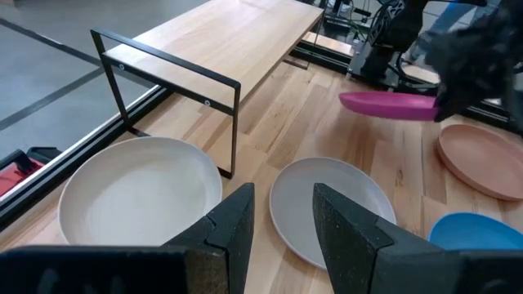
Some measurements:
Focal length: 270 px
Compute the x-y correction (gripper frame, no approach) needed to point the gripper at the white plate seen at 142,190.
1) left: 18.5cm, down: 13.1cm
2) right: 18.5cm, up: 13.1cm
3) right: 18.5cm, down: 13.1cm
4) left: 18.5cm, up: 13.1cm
1) left: 18.5cm, down: 13.1cm
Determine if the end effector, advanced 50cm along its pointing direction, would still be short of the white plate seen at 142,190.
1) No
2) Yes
1) No
